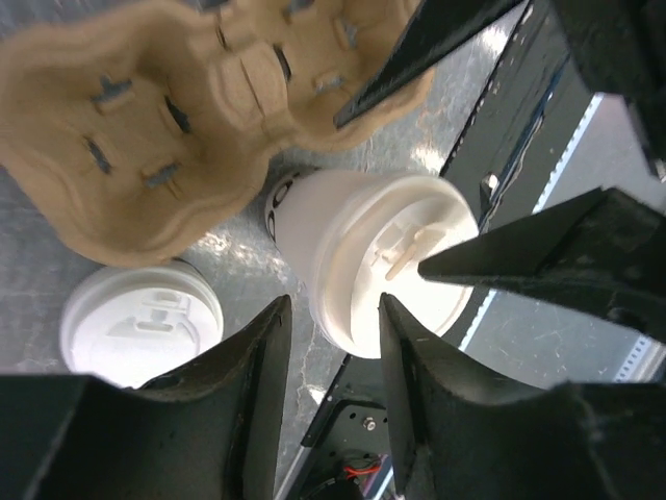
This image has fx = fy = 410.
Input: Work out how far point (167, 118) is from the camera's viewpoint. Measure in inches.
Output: About 8.5 in from the camera.
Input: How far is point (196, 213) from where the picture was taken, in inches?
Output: 7.9 in from the camera.
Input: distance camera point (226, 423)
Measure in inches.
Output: Its depth is about 2.5 in.
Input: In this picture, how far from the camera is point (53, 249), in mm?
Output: It's about 216 mm away.
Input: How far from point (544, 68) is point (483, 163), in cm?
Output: Looks like 9.1 cm.
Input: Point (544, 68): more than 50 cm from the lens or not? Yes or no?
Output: no
